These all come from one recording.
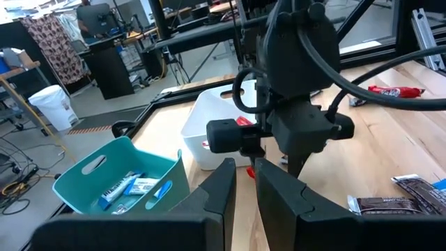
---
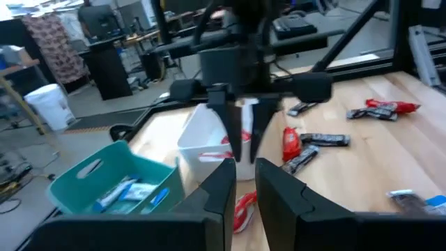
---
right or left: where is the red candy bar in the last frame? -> right
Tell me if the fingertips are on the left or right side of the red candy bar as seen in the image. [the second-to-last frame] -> left
